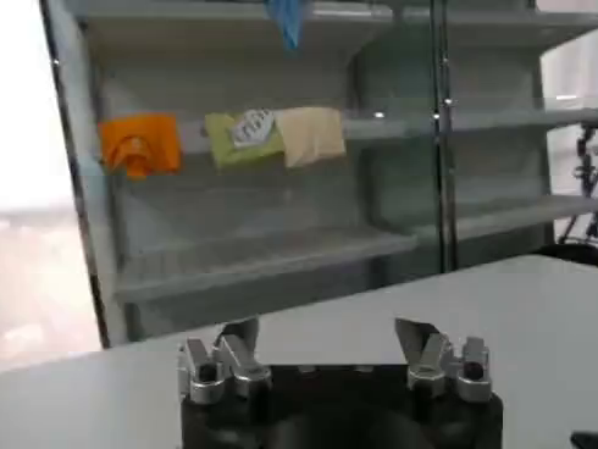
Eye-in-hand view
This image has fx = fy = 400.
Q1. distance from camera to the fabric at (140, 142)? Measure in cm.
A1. about 98.6 centimetres

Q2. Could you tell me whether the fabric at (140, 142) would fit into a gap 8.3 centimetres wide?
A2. nope

